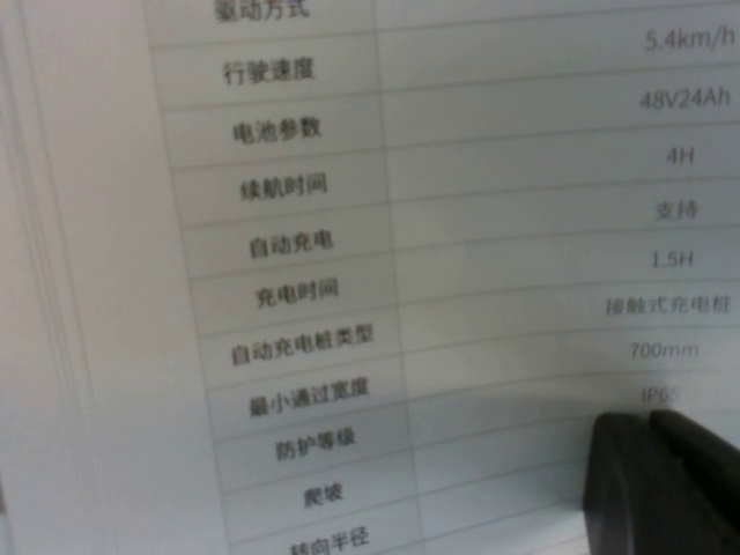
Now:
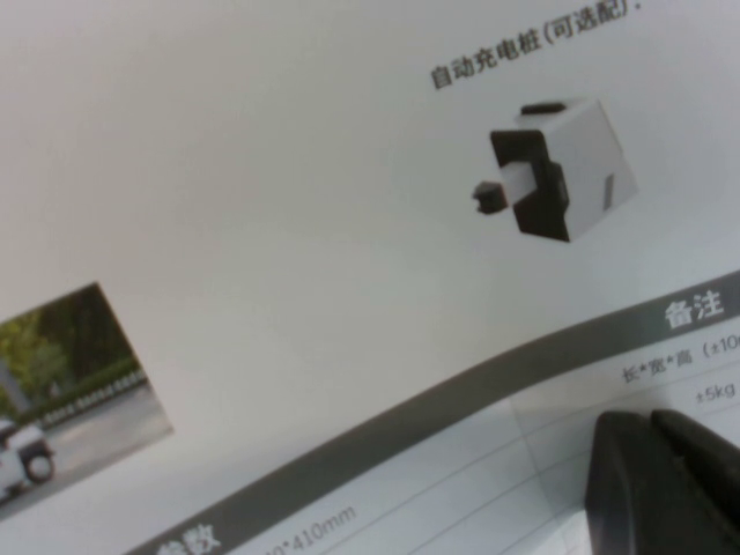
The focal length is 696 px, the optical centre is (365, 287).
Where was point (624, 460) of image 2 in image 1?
on the gripper
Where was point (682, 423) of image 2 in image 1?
on the gripper
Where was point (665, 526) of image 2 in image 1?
on the gripper
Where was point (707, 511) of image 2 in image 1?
on the gripper
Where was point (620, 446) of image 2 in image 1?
on the gripper
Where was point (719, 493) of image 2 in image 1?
on the gripper
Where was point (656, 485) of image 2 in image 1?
on the gripper
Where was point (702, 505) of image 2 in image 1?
on the gripper
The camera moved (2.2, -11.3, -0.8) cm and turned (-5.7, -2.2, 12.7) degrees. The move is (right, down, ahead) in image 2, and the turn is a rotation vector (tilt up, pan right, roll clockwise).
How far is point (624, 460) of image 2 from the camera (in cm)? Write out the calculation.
Match in image 1: it moves with the camera, so can't triangulate
Estimated depth ≈ 9.5 cm
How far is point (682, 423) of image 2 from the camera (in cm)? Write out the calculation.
Match in image 1: it moves with the camera, so can't triangulate
Estimated depth ≈ 10.2 cm
